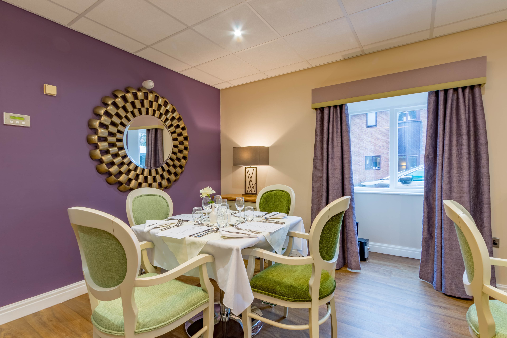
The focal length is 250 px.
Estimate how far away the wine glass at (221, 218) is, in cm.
185.7
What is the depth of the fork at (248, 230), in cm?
175.8
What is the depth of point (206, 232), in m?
1.776
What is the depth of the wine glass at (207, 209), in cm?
208.8
